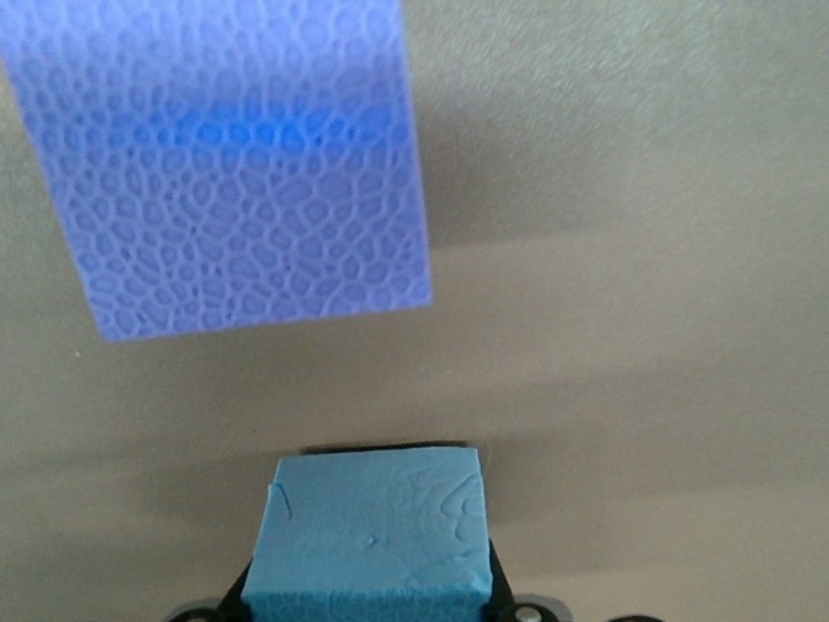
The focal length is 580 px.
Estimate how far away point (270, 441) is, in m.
0.178
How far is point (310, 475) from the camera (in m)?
0.157
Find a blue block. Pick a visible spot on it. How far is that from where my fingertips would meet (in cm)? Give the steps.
Where the fingertips would meet: pixel (378, 569), depth ~ 16.4 cm
Blue block: pixel (368, 588), depth ~ 11.9 cm
Forward = object depth - fingertip depth = 11.9 - 16.4 = -4.5 cm
Right of the fingertips ~ 0.1 cm
Down from the fingertips ~ -1.2 cm
Total distance = sqrt(forward**2 + right**2 + down**2) = sqrt((-4.5)**2 + 0.1**2 + (-1.2)**2) = 4.7 cm
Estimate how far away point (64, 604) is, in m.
0.206
